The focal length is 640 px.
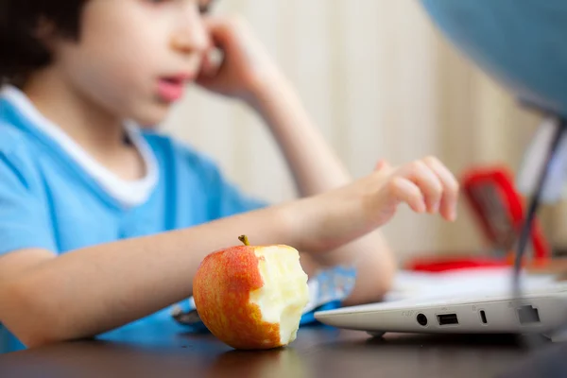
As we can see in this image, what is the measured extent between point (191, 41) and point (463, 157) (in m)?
1.83

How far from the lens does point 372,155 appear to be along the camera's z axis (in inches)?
86.2

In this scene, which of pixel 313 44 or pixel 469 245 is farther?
pixel 469 245

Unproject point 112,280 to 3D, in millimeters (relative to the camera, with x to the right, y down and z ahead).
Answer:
(-140, 75, 524)

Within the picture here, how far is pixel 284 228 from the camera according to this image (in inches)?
21.5

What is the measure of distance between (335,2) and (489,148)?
0.86m

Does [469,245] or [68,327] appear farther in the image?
[469,245]

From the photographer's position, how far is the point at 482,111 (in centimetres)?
248

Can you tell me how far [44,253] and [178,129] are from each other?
3.62ft

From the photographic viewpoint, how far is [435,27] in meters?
0.38

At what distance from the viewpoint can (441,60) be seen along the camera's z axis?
241cm

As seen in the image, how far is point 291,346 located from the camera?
426 mm

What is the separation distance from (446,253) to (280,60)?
0.96m

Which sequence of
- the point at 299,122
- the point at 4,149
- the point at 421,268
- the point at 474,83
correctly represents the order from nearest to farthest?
the point at 4,149, the point at 299,122, the point at 421,268, the point at 474,83

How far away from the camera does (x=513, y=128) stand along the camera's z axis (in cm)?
248

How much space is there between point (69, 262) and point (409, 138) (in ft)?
6.23

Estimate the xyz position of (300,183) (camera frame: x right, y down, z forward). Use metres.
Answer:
(0.03, -0.01, 0.97)

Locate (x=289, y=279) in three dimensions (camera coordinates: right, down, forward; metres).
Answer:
(0.00, 0.06, 0.42)

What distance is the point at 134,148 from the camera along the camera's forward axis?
102 centimetres

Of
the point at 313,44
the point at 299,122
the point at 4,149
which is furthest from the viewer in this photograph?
the point at 313,44

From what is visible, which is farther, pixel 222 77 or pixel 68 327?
pixel 222 77

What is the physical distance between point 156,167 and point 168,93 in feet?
0.60

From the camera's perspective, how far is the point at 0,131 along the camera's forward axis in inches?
31.4
